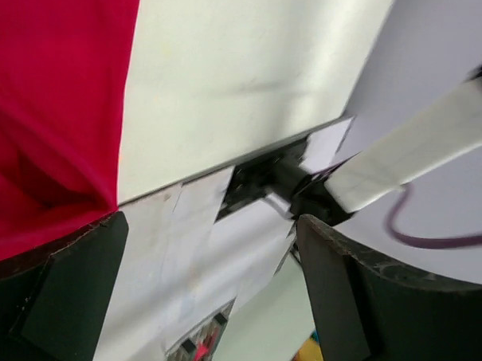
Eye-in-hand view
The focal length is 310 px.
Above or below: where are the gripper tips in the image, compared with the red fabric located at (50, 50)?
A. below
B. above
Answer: A
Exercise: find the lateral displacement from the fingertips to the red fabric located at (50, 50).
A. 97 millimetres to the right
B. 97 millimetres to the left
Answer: B
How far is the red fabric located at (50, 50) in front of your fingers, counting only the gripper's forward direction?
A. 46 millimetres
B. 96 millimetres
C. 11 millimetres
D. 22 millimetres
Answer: B
